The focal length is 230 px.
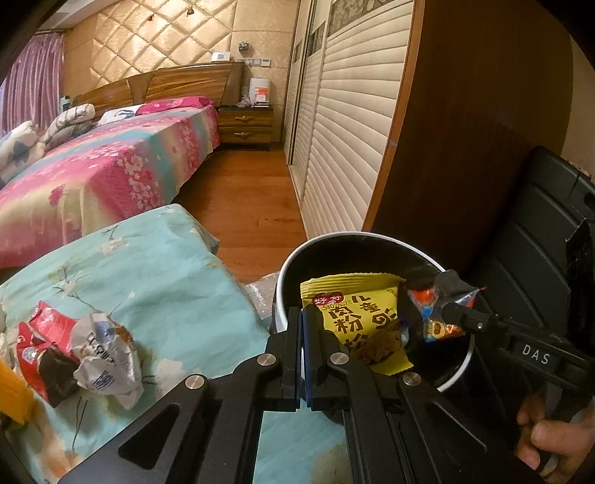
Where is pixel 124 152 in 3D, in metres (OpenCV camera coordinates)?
(-0.533, -0.284, 0.563)

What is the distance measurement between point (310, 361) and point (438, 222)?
42.2 cm

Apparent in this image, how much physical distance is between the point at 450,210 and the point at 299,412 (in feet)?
1.368

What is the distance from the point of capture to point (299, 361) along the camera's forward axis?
0.257 ft

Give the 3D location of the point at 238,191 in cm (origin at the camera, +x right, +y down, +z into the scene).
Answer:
(-34.2, -29.7, 135.8)

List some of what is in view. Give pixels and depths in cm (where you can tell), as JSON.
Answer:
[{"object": "crumpled red-and-white wrapper", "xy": [79, 358]}, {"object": "waste bin", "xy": [298, 260]}, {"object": "teal bedspread", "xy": [147, 267], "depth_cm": 21.9}]

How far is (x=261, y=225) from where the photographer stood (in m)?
1.112

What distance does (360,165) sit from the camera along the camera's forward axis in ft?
1.668

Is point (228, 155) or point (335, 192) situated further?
point (228, 155)

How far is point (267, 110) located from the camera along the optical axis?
1780 millimetres

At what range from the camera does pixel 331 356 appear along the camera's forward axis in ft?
0.251

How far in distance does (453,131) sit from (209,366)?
0.438 metres

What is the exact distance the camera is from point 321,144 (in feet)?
2.787

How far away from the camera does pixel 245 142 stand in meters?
1.868

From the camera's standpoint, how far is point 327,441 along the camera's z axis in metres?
0.116

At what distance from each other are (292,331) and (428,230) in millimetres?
407

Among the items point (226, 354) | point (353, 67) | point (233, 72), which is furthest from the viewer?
point (233, 72)

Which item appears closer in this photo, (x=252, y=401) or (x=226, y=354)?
(x=252, y=401)
